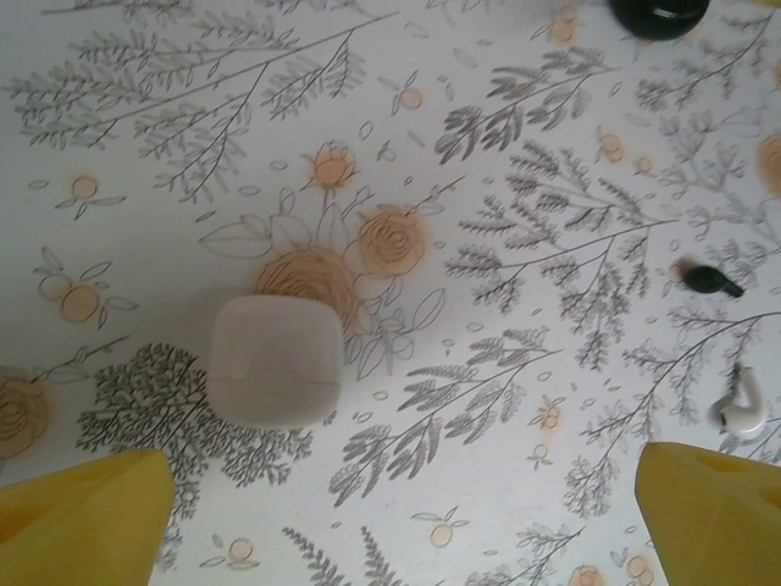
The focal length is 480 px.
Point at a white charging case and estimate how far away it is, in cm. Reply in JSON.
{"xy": [275, 359], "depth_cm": 15.8}
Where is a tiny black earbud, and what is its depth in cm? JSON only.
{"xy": [710, 278], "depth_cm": 21.5}
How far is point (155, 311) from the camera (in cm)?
17.0
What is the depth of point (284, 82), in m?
0.194
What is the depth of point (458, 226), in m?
0.202
